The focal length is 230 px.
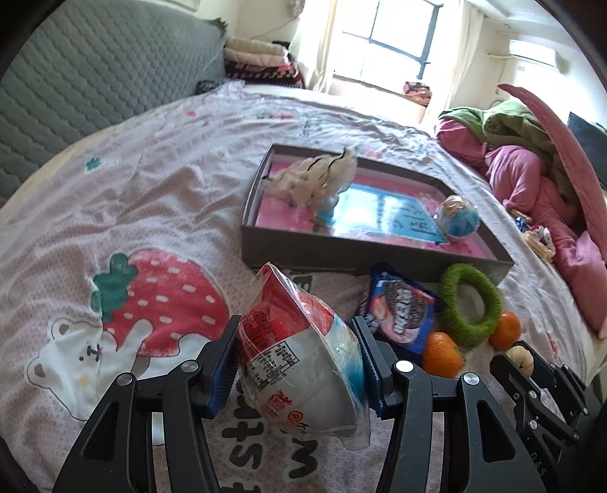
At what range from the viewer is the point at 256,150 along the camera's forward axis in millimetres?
357

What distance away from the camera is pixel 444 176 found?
1.570 ft

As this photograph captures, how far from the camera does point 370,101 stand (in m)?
2.312

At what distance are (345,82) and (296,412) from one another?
10.092ft

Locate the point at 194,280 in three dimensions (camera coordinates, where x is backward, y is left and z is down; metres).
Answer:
(-0.149, 0.072, 0.014)

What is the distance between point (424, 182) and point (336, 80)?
269.3cm

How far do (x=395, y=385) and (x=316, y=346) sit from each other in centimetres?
3.4

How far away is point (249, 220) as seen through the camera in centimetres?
19.2

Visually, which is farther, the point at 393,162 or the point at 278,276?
the point at 393,162

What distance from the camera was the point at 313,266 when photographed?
7.15 inches

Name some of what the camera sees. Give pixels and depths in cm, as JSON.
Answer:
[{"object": "wrapped red-and-white snack pack", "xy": [300, 364], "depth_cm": 7.1}]

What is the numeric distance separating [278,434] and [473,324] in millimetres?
182

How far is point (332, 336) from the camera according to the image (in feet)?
0.260

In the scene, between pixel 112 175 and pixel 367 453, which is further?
pixel 112 175

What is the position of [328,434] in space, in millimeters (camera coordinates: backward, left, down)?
(-68, -11, 64)

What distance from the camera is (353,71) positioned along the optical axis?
2469mm

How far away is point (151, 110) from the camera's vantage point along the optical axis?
1.875 ft

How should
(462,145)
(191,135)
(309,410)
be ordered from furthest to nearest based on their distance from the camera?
(462,145) > (191,135) > (309,410)
